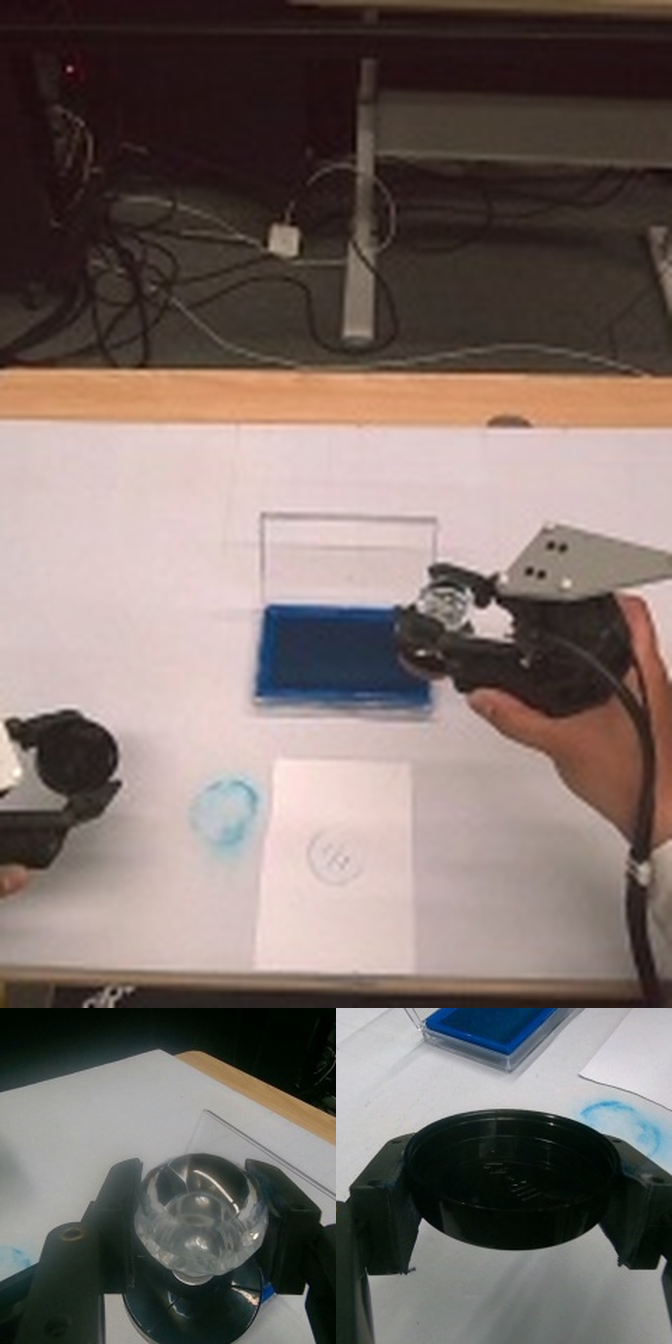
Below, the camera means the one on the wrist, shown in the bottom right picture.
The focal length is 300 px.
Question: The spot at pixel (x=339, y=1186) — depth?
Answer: 17.5 cm

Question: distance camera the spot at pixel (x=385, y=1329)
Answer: 13.0 cm

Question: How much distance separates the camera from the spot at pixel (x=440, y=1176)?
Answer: 8.6 cm

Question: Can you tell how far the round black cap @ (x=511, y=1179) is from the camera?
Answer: 8.7 cm

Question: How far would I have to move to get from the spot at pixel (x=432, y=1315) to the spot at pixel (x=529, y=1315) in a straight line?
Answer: 4.3 cm

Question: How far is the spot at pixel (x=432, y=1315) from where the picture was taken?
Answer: 13.2 cm

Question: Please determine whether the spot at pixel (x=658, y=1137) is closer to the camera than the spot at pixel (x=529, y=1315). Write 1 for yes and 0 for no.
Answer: 0

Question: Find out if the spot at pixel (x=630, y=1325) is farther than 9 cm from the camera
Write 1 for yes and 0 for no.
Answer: 1

